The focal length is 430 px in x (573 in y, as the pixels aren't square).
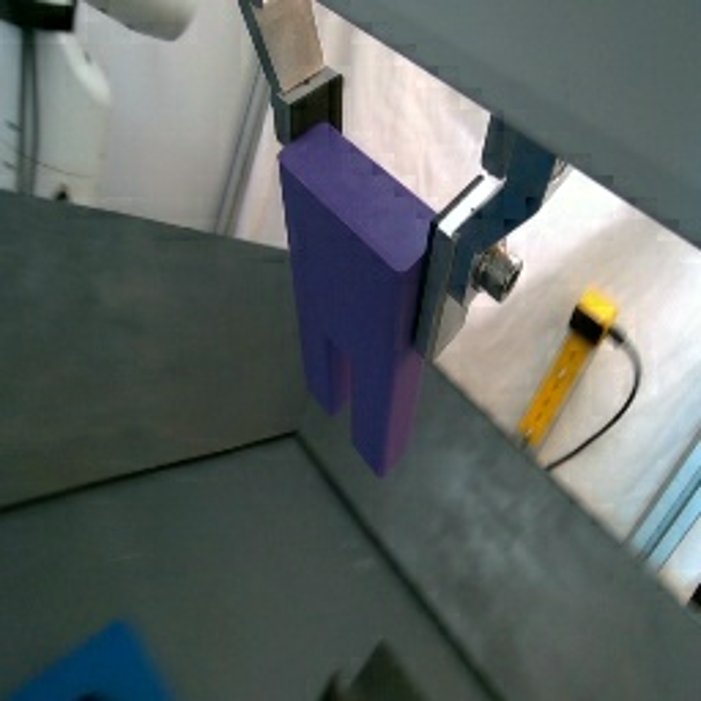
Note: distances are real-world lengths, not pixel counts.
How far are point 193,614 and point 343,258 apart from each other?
0.34 metres

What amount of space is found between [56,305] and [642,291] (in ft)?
2.27

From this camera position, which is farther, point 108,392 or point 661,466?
point 661,466

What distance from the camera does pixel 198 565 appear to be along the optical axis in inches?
16.03

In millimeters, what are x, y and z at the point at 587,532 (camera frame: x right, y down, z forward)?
(298, 164, 517)

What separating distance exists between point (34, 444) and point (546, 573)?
0.54 metres

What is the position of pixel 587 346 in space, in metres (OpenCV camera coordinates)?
(0.328, -0.007, 0.569)

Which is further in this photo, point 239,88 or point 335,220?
point 239,88

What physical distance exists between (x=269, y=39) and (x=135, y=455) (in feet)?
1.32

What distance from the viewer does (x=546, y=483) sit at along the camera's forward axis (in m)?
0.55

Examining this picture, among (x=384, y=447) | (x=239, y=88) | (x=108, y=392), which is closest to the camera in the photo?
(x=384, y=447)

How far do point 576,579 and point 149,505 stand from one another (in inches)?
18.91

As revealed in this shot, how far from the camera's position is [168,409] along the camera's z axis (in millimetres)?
473

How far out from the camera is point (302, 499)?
0.55 metres

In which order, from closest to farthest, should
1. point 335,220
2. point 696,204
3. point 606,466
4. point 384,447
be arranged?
point 696,204 < point 335,220 < point 384,447 < point 606,466

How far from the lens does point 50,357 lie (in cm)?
38.7

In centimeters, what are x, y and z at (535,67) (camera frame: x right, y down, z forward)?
(2.7, -3.0, 6.0)

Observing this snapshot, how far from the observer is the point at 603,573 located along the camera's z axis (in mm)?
496

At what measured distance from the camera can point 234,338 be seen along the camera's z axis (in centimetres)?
55.2

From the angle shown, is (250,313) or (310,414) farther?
(310,414)

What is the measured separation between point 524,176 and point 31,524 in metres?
0.43

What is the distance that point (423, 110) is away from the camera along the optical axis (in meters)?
0.74

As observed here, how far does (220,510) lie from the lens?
0.47 meters
